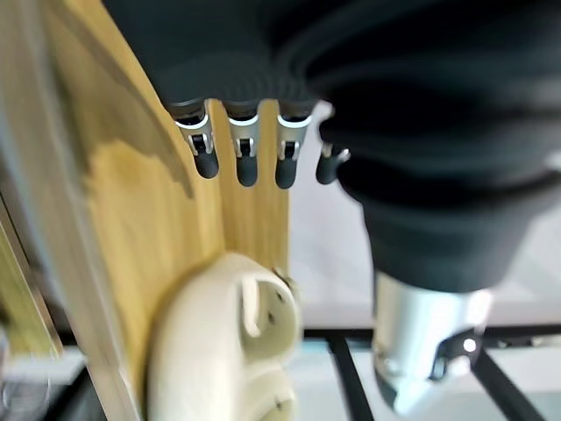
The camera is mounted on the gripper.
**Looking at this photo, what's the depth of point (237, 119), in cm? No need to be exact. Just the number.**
12

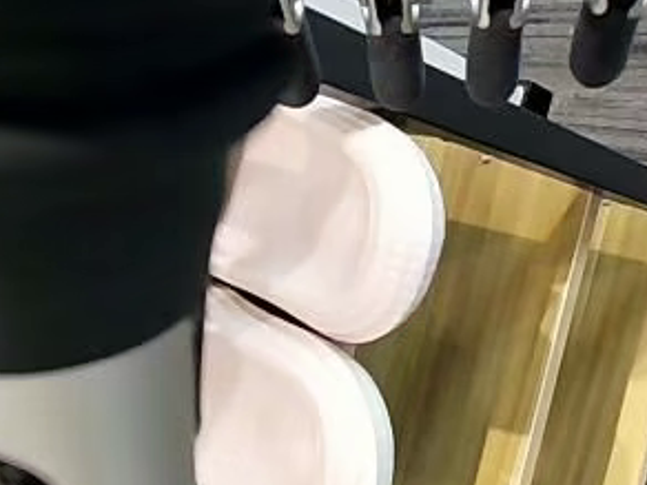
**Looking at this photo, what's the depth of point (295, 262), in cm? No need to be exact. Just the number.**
29

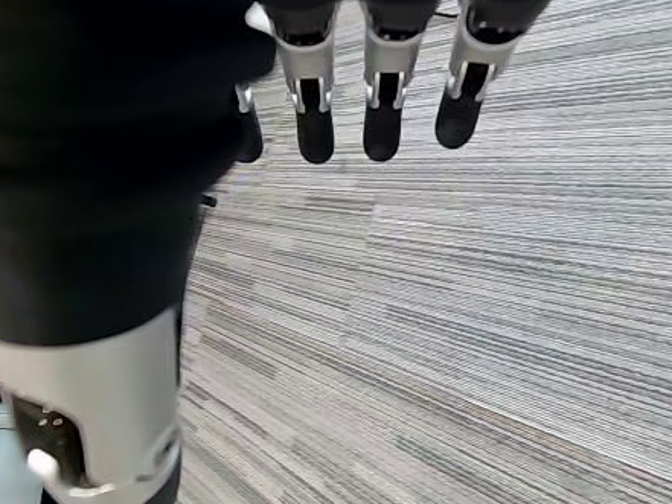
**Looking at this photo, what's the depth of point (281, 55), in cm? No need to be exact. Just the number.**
13

